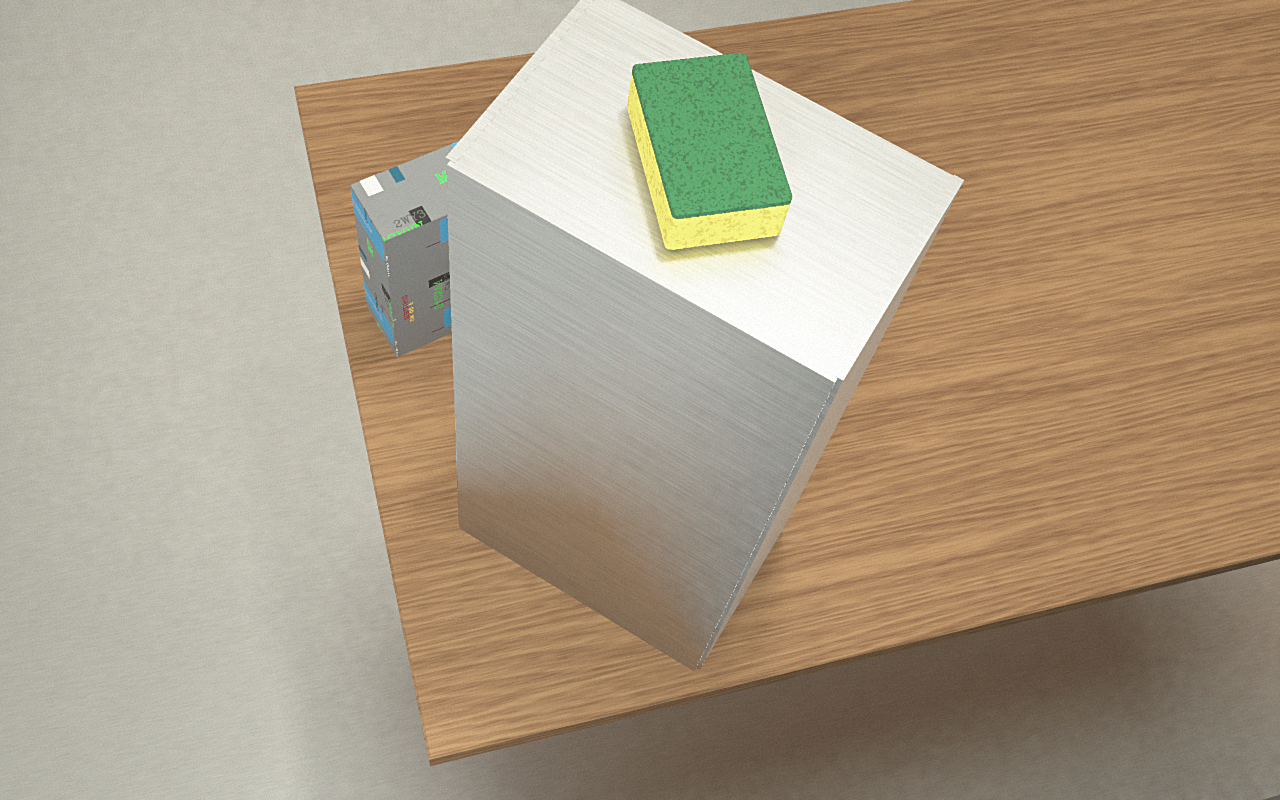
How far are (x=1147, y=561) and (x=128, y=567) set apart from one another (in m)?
1.451

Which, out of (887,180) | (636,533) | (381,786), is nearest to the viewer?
(887,180)

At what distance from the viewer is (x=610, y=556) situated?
1157 millimetres

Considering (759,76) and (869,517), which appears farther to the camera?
(869,517)

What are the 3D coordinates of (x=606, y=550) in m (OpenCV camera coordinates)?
(-0.028, 0.125, 1.152)

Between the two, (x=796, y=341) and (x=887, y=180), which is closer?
(x=796, y=341)

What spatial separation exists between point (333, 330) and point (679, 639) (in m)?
1.241

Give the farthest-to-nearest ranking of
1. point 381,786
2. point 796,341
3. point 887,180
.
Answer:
point 381,786, point 887,180, point 796,341

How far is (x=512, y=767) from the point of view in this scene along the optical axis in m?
2.002

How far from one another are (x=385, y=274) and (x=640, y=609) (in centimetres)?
37.7

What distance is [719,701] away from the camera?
2077mm

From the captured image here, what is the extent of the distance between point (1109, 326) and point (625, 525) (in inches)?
26.62

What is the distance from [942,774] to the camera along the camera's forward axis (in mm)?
2061

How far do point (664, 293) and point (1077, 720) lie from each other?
1.579 meters

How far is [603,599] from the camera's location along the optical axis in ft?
4.100

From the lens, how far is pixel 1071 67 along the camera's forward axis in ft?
5.426

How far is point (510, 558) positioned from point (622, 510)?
26.2 centimetres

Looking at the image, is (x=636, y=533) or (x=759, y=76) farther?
(x=636, y=533)

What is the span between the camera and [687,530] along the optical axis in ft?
3.386

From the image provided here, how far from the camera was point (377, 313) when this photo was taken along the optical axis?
1.373 meters

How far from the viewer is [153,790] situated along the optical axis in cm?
193.7

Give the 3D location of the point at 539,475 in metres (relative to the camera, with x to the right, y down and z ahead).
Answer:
(-0.080, 0.060, 1.103)

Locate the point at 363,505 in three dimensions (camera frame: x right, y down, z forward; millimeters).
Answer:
(-429, 164, 2160)
